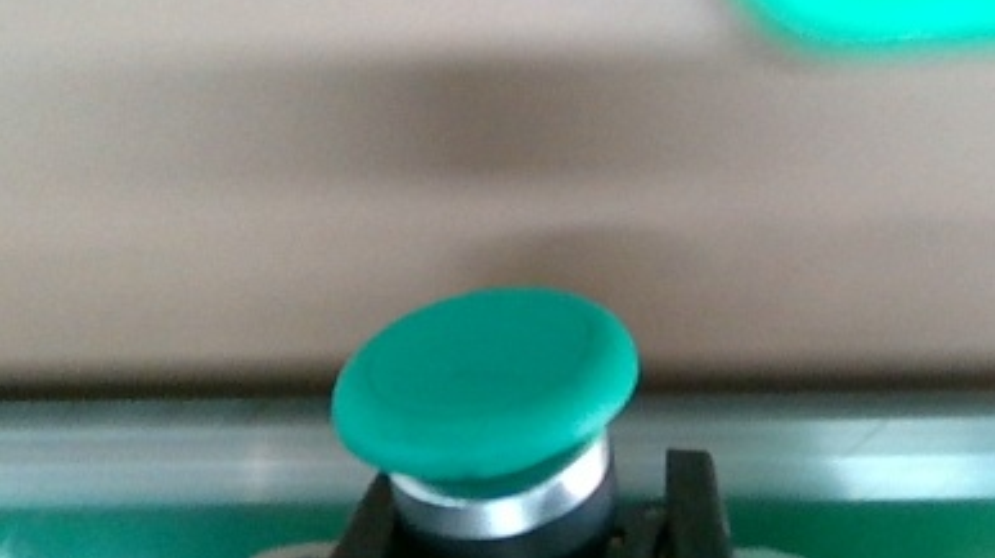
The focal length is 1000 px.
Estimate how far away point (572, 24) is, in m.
0.22
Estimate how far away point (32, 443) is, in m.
0.19
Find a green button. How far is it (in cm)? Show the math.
Position in the image: (487, 387)
Edges: (338, 426), (633, 345)
Span in pixels = √((633 - 338)² + (426 - 345)²) = 306 px
True span ≈ 3.9 cm
Distance from the camera = focal length · true span / span in pixels = 1000 · 3.9 / 306 = 12.7 cm
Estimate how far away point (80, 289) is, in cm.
23.7
